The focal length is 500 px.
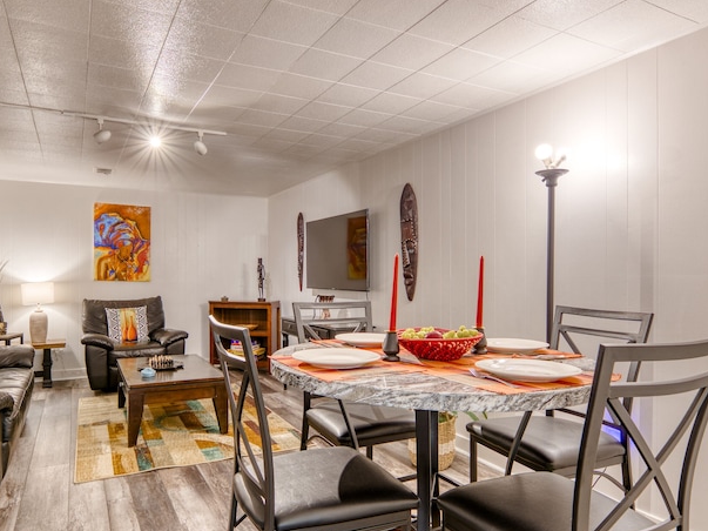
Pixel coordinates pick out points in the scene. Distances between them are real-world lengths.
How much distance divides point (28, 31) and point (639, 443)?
2.74 meters

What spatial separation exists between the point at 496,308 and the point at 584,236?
75 cm

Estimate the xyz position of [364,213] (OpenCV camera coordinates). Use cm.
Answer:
(8, -46, 454)

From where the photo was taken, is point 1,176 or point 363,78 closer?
point 363,78

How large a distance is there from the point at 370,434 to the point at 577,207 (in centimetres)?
172

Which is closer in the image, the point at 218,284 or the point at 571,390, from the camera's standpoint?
the point at 571,390

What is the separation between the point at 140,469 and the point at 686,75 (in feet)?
11.5

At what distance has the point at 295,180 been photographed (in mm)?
5796

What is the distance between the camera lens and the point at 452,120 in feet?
11.7

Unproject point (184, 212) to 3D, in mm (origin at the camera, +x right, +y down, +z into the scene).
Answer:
(-2269, -704, 6567)

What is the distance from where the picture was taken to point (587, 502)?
3.44 feet

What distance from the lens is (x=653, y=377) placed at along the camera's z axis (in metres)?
2.53

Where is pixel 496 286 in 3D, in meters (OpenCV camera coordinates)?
(0.91, 0.14, 3.34)

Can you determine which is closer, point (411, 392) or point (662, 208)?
point (411, 392)

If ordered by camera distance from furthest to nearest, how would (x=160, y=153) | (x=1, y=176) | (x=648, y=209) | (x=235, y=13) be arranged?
(x=1, y=176) → (x=160, y=153) → (x=648, y=209) → (x=235, y=13)

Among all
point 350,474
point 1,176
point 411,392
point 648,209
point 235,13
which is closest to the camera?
point 411,392

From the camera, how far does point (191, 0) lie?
1991 mm

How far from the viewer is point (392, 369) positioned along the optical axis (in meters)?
1.48

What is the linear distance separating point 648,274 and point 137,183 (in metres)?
5.34

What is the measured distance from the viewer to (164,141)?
4.03 metres

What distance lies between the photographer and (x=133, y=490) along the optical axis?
2.67 meters

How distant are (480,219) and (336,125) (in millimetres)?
1228

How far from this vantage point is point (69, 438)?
349cm
